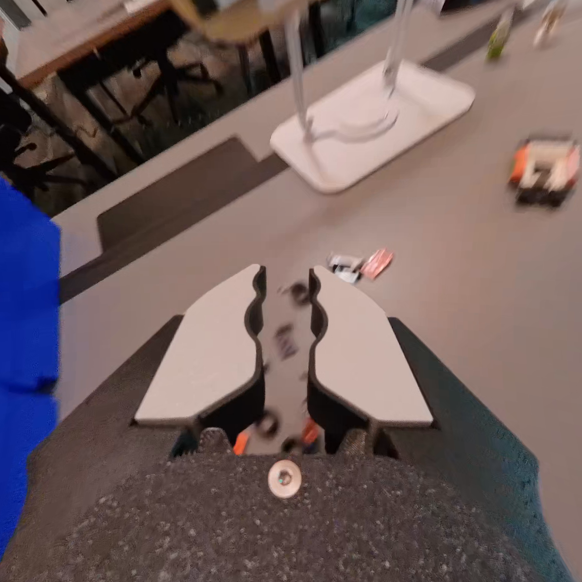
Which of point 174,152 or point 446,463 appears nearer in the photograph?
point 446,463

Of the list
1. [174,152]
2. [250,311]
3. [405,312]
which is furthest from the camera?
[174,152]

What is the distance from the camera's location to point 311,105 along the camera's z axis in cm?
41.6

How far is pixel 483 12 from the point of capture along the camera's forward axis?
41.4 centimetres

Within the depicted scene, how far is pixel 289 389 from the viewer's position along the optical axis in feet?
0.775

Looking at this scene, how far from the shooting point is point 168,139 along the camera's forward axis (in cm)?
185.2

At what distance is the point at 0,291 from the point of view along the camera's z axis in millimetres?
281

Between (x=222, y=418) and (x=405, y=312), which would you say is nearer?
(x=222, y=418)

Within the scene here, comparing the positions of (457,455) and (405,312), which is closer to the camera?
(457,455)

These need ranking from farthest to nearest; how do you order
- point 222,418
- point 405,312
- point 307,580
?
point 405,312
point 222,418
point 307,580

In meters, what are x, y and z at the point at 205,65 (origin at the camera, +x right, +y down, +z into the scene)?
(-0.701, -1.857, 2.244)

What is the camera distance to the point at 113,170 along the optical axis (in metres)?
1.837

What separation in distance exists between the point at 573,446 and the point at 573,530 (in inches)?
1.78

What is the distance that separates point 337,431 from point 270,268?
0.775 feet

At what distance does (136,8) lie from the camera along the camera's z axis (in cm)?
105.2

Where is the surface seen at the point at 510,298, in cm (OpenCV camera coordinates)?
(17.8, 0.6, 22.5)

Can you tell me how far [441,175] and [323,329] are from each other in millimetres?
291

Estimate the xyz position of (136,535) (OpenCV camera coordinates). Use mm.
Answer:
(-24, 37, 42)

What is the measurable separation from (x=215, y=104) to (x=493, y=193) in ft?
7.025

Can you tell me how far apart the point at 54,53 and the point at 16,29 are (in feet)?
12.588

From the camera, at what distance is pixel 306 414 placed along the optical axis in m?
0.224

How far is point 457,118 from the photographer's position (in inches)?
12.96

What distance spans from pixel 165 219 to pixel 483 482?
41.2cm
